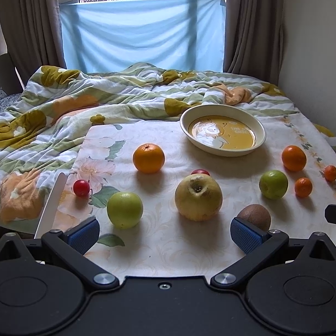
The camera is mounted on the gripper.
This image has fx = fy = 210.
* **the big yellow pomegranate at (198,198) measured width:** 69 mm
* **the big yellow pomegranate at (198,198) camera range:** 276 mm
